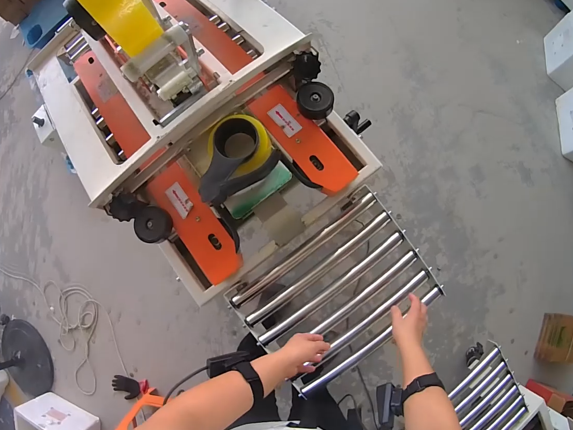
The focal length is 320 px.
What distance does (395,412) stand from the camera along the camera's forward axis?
0.40m

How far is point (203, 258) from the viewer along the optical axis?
629 millimetres

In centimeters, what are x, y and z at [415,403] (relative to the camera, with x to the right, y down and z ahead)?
(19.4, 26.5, 37.3)

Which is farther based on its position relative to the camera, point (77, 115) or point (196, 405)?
point (77, 115)

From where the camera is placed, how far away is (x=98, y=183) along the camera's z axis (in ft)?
1.75

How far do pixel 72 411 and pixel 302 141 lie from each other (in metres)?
1.58

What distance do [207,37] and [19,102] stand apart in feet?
5.25

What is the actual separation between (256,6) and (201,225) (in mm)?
487

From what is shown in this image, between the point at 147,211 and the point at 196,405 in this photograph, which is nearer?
the point at 196,405

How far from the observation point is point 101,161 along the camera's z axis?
21.15 inches

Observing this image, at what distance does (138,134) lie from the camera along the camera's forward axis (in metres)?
0.67

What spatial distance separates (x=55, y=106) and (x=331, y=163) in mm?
644

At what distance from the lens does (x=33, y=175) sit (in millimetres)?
1298

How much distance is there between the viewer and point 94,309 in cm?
120.0

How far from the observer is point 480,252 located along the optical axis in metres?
1.20

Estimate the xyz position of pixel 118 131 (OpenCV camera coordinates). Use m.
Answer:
(-0.399, -0.209, 0.674)

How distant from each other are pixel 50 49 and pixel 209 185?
25.53 inches

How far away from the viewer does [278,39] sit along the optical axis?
1.796ft

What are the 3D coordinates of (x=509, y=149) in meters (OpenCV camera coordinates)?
(1.086, -0.329, 1.243)

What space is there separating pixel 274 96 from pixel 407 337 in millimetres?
537
